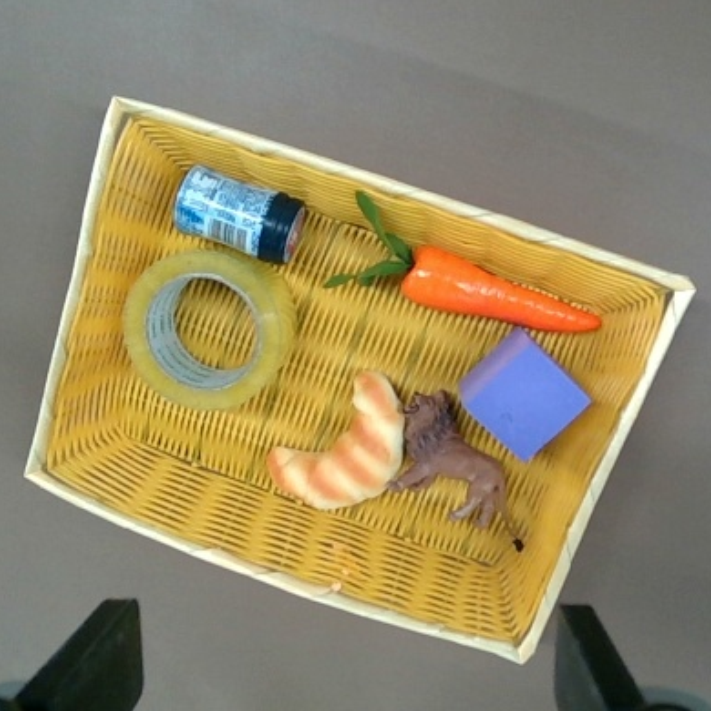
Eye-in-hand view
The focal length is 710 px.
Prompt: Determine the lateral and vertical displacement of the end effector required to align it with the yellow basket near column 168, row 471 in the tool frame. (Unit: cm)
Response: 17 to the left / 7 down

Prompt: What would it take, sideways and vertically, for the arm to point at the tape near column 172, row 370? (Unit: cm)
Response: 15 to the left / 2 up

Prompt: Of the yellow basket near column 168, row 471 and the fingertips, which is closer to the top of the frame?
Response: the yellow basket near column 168, row 471

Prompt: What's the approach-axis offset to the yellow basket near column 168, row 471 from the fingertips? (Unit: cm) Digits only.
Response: 38

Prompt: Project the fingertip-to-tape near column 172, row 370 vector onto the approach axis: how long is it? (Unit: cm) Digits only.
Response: 34

